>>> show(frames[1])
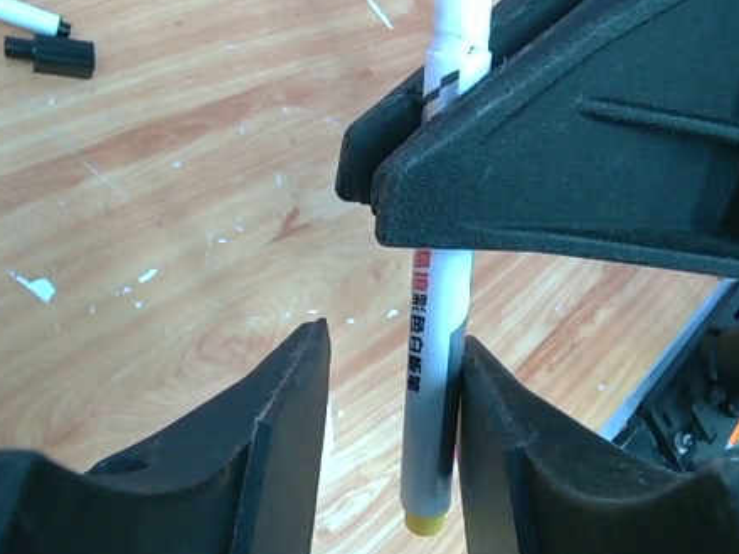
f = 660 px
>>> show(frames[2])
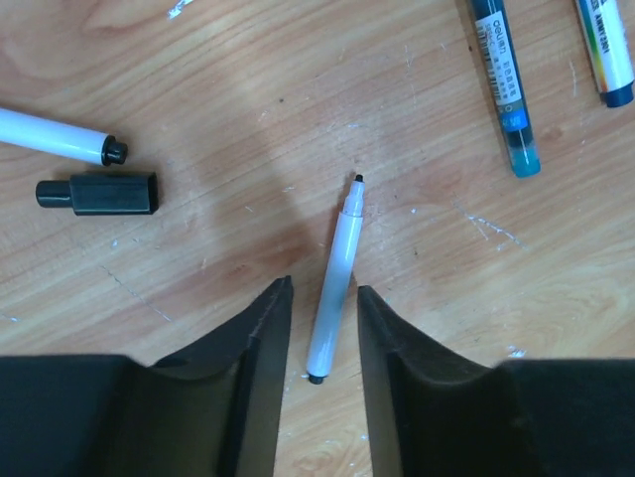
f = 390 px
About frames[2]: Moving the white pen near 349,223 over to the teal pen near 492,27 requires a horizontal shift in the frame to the right.
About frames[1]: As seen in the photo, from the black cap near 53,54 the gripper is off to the right.
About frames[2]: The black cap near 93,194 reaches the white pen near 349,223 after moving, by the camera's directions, 8.1 cm to the right, 0.8 cm down and 2.3 cm forward.
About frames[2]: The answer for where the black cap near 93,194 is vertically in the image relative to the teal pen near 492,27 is down.
